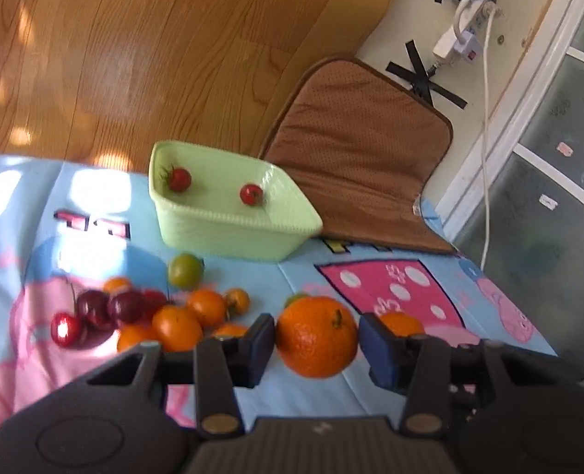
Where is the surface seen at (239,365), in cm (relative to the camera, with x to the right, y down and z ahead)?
(-1.7, 3.9, 10.0)

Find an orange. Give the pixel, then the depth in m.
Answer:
[314, 328], 0.139 m

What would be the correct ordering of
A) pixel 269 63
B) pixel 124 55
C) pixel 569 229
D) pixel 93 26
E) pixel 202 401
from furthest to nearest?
pixel 569 229, pixel 269 63, pixel 124 55, pixel 93 26, pixel 202 401

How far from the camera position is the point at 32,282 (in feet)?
0.649

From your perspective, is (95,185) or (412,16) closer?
(95,185)

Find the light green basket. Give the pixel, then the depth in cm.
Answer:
(221,238), 30.4 cm

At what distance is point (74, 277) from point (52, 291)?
0.077ft

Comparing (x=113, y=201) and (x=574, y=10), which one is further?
(x=574, y=10)

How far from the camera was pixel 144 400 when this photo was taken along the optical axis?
6.4cm

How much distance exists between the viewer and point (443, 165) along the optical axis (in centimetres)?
70.2

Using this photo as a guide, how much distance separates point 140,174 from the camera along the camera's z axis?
0.396 m

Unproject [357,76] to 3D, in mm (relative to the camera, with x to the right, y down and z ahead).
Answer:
(94, -239, 466)

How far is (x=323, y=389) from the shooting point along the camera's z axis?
0.784ft

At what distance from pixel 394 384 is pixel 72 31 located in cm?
45.7

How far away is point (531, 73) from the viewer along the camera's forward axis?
561 mm

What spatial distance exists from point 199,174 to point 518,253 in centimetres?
64.4

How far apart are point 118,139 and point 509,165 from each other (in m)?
0.751

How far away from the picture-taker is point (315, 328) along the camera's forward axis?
139mm

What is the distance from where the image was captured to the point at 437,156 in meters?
0.657
